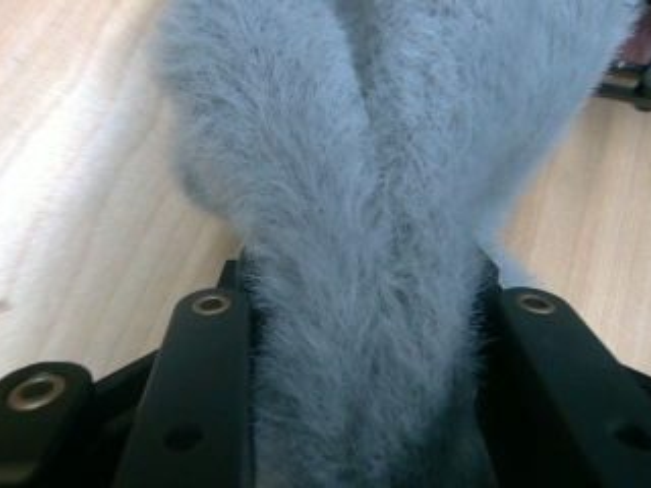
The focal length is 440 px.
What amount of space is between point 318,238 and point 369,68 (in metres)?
0.035

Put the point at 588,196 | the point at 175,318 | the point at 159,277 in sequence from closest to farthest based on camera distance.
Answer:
the point at 175,318
the point at 159,277
the point at 588,196

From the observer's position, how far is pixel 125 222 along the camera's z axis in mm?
135

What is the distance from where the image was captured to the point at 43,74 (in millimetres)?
139

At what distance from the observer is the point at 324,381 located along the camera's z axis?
7.6 cm

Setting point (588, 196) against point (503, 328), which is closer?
point (503, 328)

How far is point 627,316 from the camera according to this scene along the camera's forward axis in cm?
18.4

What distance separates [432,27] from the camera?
0.083 metres

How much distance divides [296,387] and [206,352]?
1.9 cm

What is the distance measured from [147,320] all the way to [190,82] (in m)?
0.075

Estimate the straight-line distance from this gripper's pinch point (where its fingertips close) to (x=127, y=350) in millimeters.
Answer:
73

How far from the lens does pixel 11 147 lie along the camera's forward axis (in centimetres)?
13.1

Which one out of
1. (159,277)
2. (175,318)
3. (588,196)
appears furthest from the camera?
(588,196)

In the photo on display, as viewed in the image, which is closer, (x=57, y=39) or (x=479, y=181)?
(x=479, y=181)

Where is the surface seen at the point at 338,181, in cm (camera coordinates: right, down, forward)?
(0.2, -1.1, 8.1)

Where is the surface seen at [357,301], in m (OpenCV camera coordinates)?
(0.006, 0.010, 0.078)

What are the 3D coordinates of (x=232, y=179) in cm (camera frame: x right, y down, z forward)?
(-1.8, -1.2, 8.3)

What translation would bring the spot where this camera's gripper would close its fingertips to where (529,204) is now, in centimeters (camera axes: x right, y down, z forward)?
(7.7, -1.8, 7.2)

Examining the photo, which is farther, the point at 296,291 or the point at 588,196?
the point at 588,196

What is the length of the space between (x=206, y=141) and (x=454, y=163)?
0.047 meters

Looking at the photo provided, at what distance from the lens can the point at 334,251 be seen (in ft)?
0.261

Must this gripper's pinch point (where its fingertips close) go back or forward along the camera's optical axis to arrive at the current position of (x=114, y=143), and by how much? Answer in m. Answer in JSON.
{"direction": "forward", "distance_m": 0.028}

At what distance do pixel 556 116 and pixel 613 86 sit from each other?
0.255ft

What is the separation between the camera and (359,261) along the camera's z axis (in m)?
0.079

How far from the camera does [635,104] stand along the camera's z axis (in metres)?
0.146

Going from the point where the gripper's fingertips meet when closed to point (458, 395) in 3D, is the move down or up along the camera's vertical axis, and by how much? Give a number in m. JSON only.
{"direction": "down", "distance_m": 0.024}
